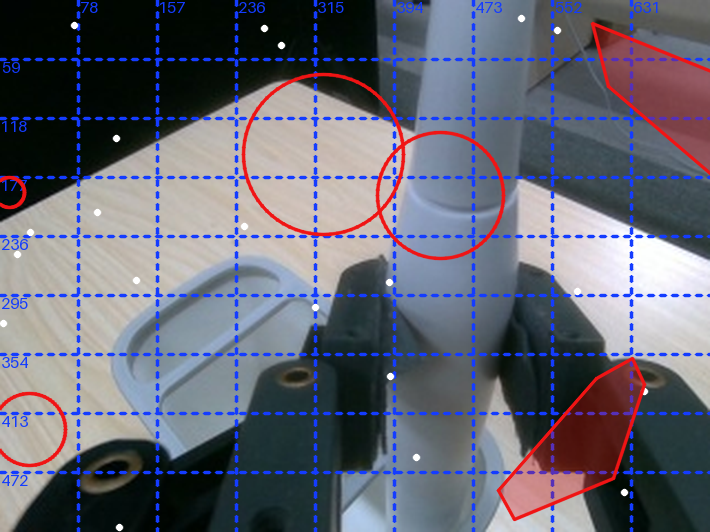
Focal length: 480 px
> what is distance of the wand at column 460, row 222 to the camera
7.7 centimeters.
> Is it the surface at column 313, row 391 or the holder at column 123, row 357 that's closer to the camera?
The surface at column 313, row 391, it seems.
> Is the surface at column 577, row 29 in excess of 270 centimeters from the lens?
no
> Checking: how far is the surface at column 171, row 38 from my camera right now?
98.2 centimeters from the camera.
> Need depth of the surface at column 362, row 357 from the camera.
About 7.4 centimeters from the camera.
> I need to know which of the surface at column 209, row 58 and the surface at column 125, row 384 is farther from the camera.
Farther: the surface at column 209, row 58
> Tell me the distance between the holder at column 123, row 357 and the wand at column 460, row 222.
About 16.0 centimeters apart.
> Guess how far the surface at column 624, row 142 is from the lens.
Depth: 148.5 centimeters.
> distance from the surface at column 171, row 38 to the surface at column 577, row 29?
approx 151.0 centimeters
